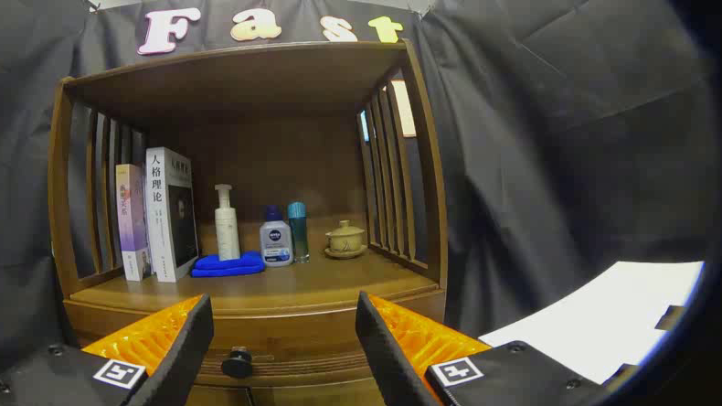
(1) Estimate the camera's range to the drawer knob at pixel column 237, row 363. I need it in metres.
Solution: About 0.278 m
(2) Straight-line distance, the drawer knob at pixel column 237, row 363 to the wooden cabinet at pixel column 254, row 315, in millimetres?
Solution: About 74 mm
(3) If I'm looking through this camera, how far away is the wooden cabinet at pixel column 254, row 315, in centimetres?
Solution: About 32.0 cm
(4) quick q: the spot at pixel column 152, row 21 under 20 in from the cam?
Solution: No
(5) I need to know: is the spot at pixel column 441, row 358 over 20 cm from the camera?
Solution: No
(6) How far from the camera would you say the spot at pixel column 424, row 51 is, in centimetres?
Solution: About 158.7 cm
